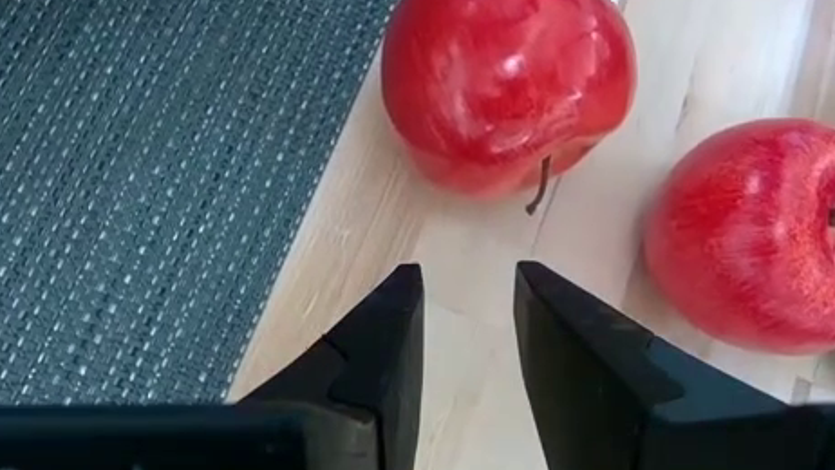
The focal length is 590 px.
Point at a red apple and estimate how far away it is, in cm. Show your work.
Location: (779, 244)
Opposite edges: (780, 120), (780, 351)
Size in the image = 351 − 120 = 231 px
True size ≈ 7.6 cm
Depth = focal length × true size ÷ size in the image = 590 × 7.6 ÷ 231 = 19.4 cm
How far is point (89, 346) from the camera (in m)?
0.190
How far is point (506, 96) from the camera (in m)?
0.167
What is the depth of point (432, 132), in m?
0.172
